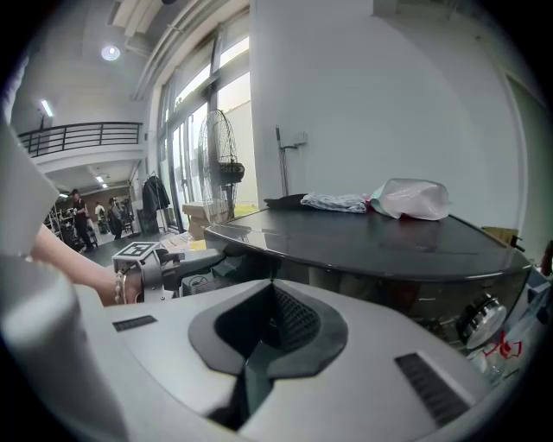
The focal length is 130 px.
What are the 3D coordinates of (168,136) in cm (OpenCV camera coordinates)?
(-259.4, -197.9, 238.2)

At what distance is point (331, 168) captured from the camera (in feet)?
2.460

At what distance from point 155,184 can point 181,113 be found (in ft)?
5.634

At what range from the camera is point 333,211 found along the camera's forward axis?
0.331 meters

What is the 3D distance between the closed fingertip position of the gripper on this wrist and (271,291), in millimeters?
13

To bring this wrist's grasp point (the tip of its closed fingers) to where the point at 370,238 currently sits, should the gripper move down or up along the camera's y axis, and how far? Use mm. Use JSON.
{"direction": "up", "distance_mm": 22}

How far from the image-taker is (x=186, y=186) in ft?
7.619

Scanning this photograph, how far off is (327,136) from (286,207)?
617 mm

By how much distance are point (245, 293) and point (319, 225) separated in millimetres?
192

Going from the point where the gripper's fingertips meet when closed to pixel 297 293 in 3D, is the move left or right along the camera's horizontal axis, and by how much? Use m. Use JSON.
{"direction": "right", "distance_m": 0.024}

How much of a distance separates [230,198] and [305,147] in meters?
0.642

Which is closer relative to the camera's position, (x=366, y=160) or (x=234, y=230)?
(x=234, y=230)

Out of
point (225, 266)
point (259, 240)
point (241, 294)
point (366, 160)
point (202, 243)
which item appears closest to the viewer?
point (241, 294)

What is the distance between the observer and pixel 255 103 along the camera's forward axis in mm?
866

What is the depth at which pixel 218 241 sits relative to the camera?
242 millimetres

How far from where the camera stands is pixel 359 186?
0.690 meters

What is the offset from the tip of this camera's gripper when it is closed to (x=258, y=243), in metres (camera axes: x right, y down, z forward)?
(-0.014, -0.015, 0.080)

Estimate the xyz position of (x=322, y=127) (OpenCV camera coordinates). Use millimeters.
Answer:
(311, -569, 702)

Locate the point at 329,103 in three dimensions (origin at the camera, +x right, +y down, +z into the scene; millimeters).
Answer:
(355, -721, 630)

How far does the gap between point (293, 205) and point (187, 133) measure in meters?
2.842

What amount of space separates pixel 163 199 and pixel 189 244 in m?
2.900

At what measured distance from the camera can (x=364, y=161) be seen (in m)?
0.641

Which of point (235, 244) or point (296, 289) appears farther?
point (235, 244)

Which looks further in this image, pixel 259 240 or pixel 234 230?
pixel 234 230

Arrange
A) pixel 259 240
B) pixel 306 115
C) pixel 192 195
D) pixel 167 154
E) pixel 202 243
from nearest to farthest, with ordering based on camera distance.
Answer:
pixel 259 240, pixel 306 115, pixel 202 243, pixel 192 195, pixel 167 154

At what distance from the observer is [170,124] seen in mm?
2286

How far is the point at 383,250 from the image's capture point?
0.409 feet
